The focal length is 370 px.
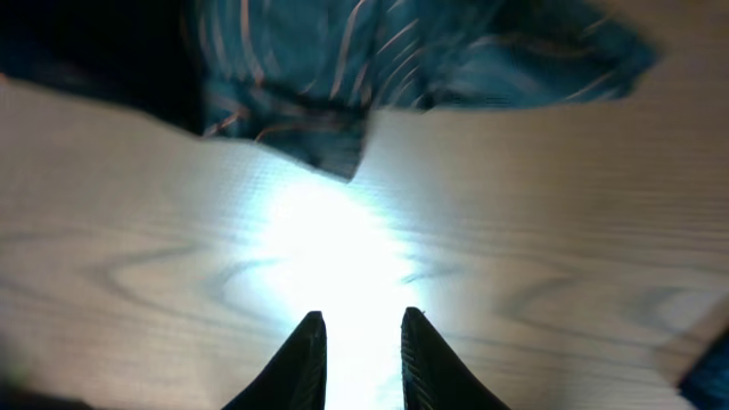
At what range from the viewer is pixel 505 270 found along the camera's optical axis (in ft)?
0.899

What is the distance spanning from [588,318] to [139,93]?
363mm

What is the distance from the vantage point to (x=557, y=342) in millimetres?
294

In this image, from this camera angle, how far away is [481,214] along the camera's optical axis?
259 mm

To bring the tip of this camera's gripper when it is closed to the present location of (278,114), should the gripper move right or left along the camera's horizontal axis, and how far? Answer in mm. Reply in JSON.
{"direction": "left", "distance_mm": 54}

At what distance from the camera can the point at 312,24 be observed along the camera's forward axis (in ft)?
0.720

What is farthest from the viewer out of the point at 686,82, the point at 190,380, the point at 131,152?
the point at 190,380

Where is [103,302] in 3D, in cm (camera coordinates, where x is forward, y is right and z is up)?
(31.8, -22.4, -8.6)

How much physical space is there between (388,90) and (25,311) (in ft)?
1.225

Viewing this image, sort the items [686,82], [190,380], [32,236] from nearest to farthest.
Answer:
[686,82]
[32,236]
[190,380]

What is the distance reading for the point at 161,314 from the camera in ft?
1.042

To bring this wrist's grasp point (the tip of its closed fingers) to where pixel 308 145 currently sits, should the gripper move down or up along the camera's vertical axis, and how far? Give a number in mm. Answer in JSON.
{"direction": "up", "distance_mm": 74}

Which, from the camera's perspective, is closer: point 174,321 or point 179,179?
point 179,179

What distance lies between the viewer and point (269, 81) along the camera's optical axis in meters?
0.235

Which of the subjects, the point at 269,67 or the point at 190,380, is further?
the point at 190,380

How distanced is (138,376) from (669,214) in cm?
46.0

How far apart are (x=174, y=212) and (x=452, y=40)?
229 millimetres

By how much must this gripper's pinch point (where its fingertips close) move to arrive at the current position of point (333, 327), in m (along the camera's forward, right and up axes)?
(0.212, -0.023, -0.068)

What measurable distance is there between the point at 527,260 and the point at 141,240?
297 millimetres

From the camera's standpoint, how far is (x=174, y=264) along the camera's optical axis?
11.68 inches

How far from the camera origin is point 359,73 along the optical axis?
0.750ft

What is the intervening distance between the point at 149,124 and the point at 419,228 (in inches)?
7.99

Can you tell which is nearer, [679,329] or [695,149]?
[695,149]

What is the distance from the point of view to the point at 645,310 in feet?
0.906

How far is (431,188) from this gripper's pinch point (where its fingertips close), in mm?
174

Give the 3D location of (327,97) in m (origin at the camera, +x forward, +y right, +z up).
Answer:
(0.236, -0.022, 0.068)

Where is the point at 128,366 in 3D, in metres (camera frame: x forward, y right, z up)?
(0.344, -0.219, -0.153)
